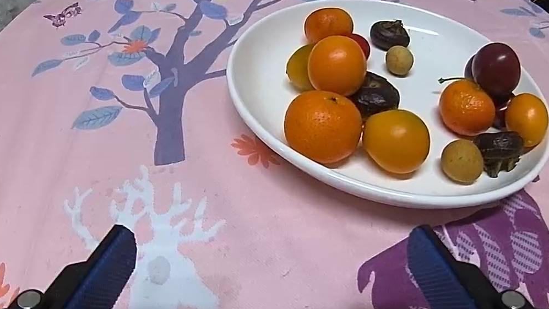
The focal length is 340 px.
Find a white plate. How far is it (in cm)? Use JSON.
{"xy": [441, 45], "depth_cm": 29.8}
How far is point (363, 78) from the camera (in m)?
0.207
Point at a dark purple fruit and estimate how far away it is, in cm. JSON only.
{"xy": [494, 65], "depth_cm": 19.5}
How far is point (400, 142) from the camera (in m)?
0.177
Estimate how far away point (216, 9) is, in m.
0.380
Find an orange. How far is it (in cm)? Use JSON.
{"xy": [322, 124], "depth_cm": 18.0}
